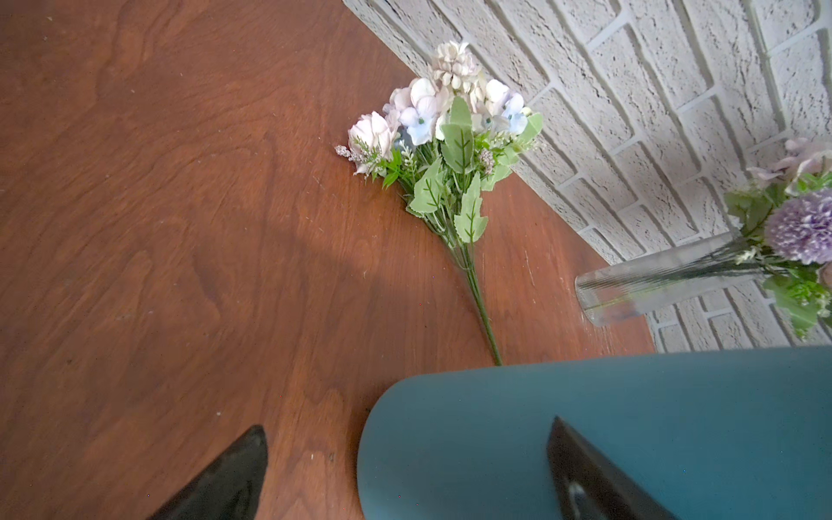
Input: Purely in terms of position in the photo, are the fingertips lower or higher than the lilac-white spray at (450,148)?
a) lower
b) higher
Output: a) lower
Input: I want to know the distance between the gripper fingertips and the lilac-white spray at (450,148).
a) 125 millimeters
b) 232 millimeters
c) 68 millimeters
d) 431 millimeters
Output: b) 232 millimeters
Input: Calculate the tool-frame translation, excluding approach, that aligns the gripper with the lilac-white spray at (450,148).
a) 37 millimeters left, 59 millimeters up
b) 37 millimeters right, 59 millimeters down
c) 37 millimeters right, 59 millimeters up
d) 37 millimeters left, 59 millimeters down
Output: c) 37 millimeters right, 59 millimeters up
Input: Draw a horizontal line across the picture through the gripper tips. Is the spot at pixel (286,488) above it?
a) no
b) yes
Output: a) no
